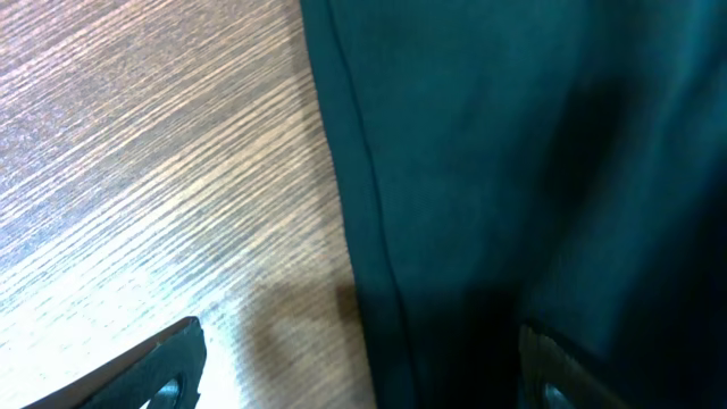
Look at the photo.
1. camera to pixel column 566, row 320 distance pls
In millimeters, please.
112 mm, roughly.
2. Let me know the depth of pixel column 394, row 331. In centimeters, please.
Roughly 11.4 cm from the viewpoint.
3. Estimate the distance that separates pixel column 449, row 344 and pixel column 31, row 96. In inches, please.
I'd say 6.8 in.
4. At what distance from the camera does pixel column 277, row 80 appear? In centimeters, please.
About 13.5 cm.
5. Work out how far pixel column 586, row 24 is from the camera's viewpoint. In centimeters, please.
About 13.5 cm from the camera.
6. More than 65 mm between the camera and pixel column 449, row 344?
Yep.
